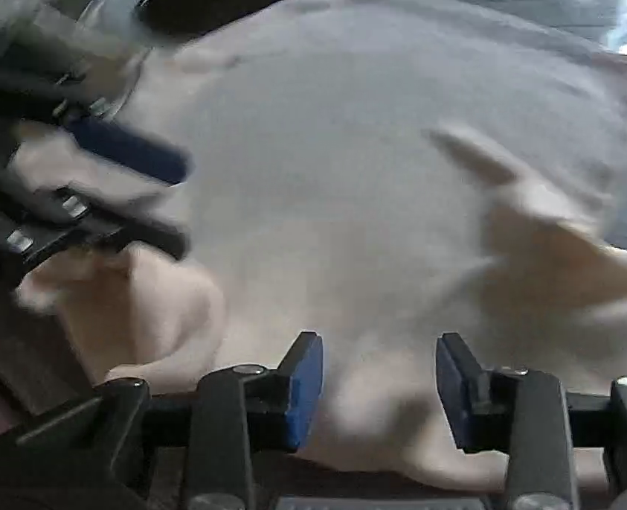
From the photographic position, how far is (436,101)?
0.961ft

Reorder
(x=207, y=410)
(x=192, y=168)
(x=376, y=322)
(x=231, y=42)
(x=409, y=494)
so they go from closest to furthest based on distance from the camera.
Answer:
(x=207, y=410), (x=409, y=494), (x=376, y=322), (x=192, y=168), (x=231, y=42)

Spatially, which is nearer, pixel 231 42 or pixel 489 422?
pixel 489 422

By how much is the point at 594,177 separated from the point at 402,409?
154 mm

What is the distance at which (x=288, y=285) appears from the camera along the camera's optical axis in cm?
21.2

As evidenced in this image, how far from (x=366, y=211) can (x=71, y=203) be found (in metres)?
0.12

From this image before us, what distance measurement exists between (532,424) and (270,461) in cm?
11.4

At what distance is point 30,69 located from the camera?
0.21 metres

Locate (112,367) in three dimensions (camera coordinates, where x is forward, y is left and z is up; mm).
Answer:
(187, 72, -41)

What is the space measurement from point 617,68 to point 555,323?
220 millimetres

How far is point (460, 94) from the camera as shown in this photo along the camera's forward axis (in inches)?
11.65

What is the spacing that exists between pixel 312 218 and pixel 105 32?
0.30m

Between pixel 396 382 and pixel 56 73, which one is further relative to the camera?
pixel 56 73

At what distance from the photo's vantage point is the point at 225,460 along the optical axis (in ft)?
0.23

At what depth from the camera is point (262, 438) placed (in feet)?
0.31

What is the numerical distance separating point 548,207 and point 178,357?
15.7 centimetres

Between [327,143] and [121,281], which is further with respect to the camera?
[327,143]

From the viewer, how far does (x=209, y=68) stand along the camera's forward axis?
0.33 m

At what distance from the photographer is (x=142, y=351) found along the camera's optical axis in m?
0.18

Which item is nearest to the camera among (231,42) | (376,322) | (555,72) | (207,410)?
(207,410)

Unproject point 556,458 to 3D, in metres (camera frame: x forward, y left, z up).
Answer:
(0.066, -0.032, -0.028)

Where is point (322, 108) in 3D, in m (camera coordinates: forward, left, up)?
(0.297, -0.004, 0.080)

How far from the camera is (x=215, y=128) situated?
0.29 m
